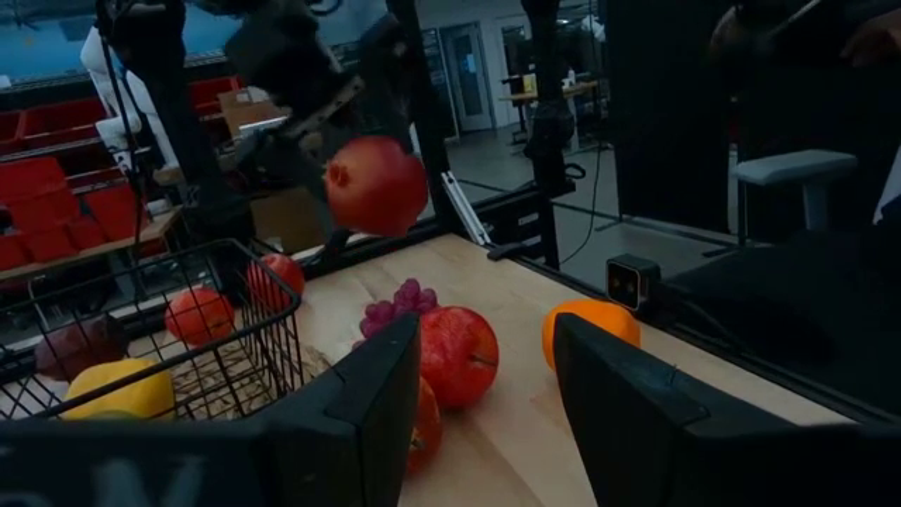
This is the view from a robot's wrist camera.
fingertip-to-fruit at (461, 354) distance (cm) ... 25.4
